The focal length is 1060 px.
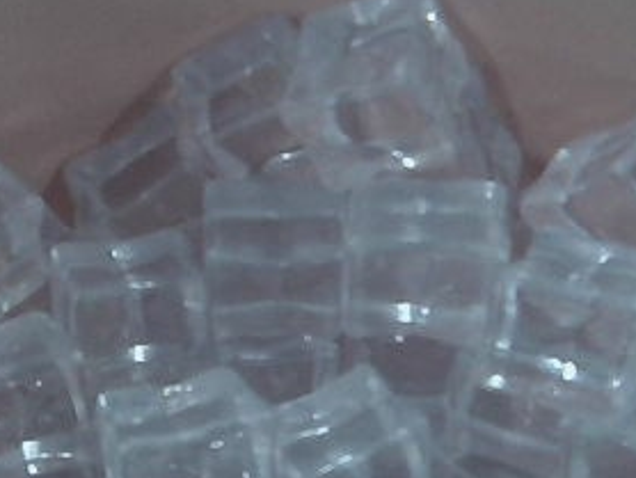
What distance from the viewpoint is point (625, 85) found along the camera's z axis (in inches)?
7.10

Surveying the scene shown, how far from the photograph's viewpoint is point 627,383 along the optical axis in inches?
6.47

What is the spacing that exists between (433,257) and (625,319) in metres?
0.03

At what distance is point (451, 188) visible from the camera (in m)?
0.17

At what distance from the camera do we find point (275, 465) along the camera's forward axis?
168 millimetres

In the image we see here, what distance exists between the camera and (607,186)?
0.572 ft

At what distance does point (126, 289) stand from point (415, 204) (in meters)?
0.05

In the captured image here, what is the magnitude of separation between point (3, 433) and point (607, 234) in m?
0.10

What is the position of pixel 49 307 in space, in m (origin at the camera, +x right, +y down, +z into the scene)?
(-0.045, 0.011, 0.173)

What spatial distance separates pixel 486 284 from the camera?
0.17 metres

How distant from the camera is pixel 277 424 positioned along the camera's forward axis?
0.558 feet

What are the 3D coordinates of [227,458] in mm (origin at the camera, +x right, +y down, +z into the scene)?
(-14, 35, 167)

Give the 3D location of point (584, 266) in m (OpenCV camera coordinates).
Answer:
(0.040, 0.004, 0.168)

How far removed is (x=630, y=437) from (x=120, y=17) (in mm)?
101

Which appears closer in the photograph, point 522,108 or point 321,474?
point 321,474

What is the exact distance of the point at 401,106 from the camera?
0.17 metres

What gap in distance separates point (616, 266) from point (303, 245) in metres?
0.05

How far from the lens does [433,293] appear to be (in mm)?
173

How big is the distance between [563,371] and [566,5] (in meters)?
0.06

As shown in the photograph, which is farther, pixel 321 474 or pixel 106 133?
pixel 106 133
